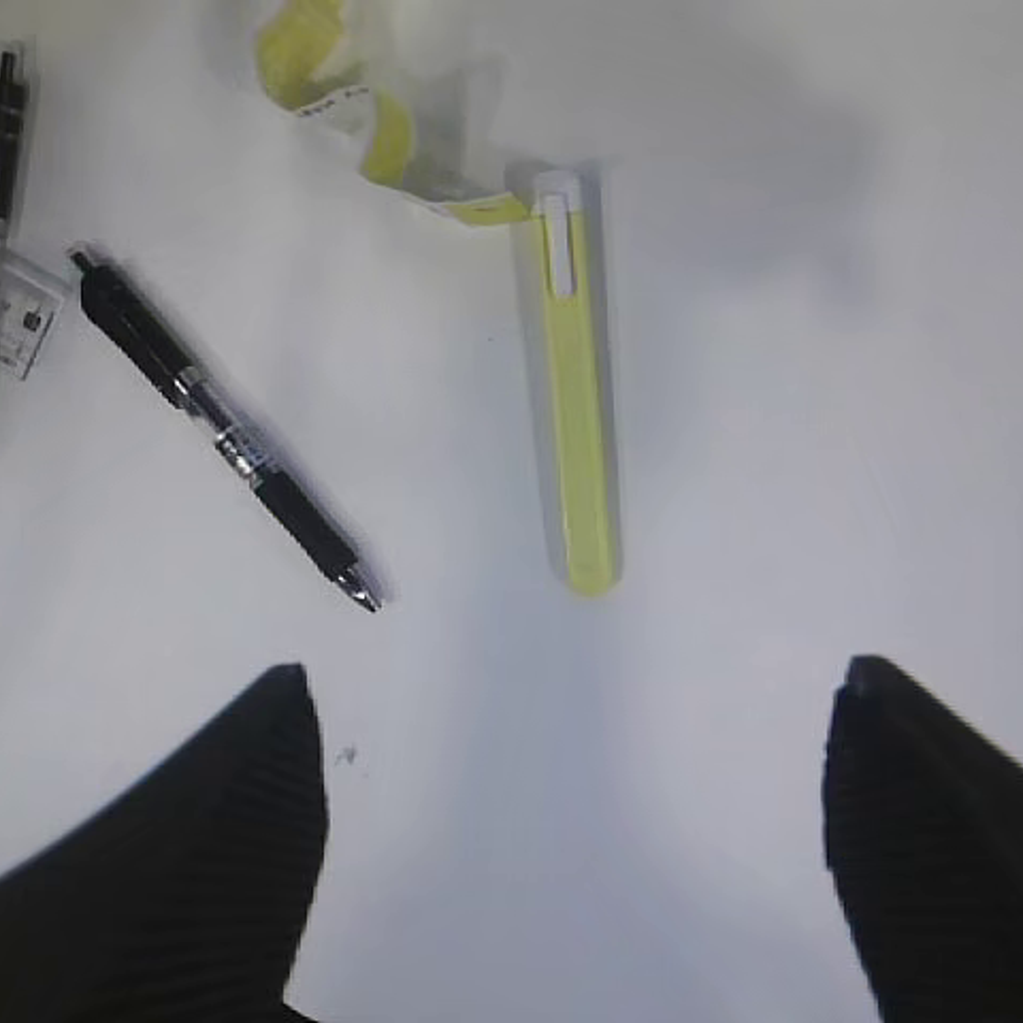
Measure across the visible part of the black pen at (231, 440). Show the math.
Actual size ≈ 14.8 cm
Edge pixels: (72, 258), (378, 608)
Apparent size = √((378 - 72)² + (608 - 258)²) = 465 px
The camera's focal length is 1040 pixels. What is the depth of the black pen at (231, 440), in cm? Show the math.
Distance from the camera = focal length × actual size / apparent size = 1040 × 14.8 / 465 = 33.1 cm
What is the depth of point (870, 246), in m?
0.308
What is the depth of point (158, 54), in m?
0.331
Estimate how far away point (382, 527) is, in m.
0.338
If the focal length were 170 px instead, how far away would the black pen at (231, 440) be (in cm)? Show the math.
Distance from the camera = focal length × actual size / apparent size = 170 × 14.8 / 465 = 5.4 cm
